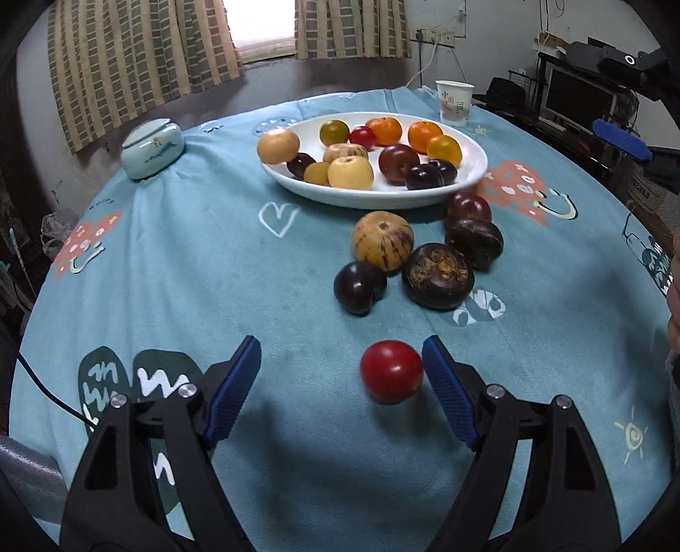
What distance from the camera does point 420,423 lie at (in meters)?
0.110

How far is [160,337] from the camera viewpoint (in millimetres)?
148

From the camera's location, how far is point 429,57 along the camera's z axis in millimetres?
866

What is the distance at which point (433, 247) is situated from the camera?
16.1 cm

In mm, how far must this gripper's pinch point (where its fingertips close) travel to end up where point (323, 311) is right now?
34

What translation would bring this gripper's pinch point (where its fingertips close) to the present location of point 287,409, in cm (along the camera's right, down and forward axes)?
(-2.7, 3.8, -1.0)

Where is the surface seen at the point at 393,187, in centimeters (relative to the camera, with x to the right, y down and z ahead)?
(5.1, -7.9, 23.9)

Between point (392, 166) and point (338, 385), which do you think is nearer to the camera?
point (338, 385)

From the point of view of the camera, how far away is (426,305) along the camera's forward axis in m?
0.152

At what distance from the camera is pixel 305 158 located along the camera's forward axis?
24.6 centimetres

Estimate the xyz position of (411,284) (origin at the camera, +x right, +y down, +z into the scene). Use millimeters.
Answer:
(43, 9, 153)

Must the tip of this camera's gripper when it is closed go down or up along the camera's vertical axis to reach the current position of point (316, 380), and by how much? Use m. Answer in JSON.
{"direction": "down", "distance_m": 0.025}

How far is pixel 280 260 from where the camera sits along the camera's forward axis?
0.192m

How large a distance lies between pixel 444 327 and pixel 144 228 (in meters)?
0.316

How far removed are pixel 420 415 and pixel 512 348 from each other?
0.238 ft

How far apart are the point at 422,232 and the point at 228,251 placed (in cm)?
15.9

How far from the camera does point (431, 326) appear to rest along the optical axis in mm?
149

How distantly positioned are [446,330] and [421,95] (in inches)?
24.17

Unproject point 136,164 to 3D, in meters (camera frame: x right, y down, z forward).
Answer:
(-0.364, -0.188, 0.333)

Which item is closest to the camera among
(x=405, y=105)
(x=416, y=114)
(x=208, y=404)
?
(x=208, y=404)

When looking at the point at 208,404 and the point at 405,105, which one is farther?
the point at 405,105

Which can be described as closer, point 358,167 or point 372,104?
point 358,167

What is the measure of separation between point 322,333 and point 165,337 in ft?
0.366

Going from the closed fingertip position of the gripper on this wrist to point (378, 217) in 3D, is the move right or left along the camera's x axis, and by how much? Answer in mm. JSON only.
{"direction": "right", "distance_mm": 25}

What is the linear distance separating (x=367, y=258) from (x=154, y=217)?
0.264 m

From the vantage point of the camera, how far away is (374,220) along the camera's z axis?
16.8cm

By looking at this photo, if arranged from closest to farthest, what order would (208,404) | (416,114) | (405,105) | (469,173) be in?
(208,404), (469,173), (416,114), (405,105)
